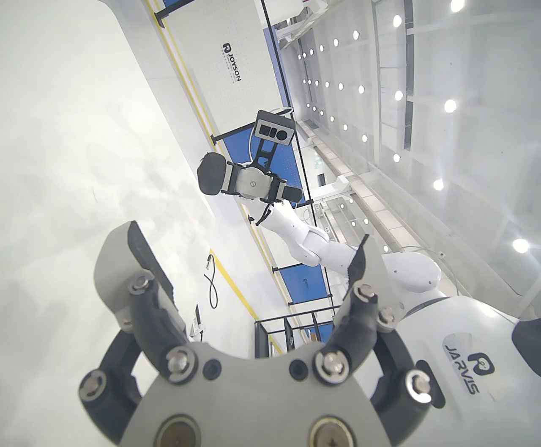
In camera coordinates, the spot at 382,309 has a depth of 0.08m.
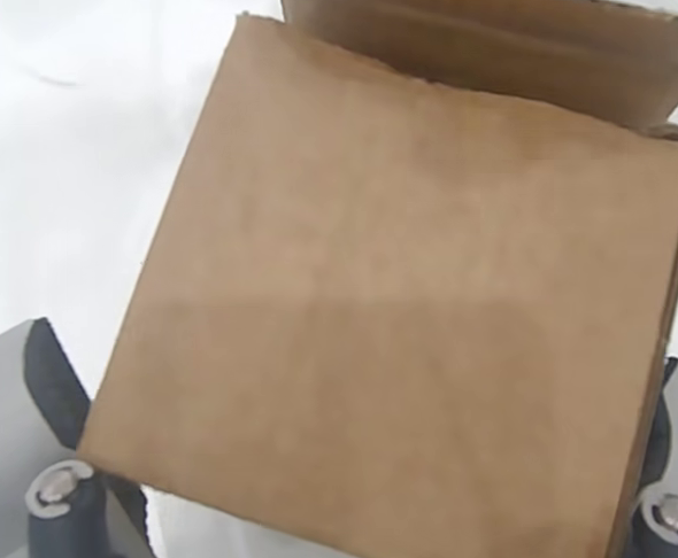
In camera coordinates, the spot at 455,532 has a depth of 0.07m.
